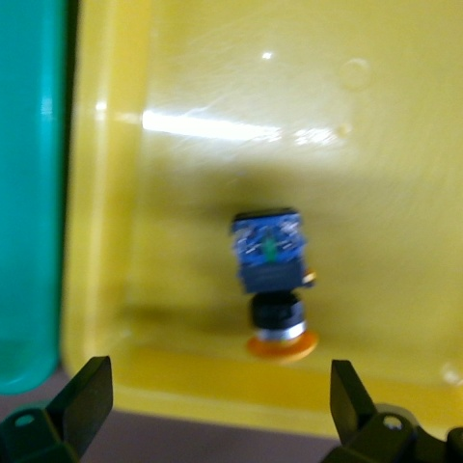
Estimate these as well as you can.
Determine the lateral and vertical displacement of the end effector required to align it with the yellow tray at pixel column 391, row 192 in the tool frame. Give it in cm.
9.1 cm to the right, then 7.7 cm up

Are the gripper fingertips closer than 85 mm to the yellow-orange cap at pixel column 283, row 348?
Yes

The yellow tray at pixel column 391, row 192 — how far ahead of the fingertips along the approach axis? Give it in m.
0.053 m

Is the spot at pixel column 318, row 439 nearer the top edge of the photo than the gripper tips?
No

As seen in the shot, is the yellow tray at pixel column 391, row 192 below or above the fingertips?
Above

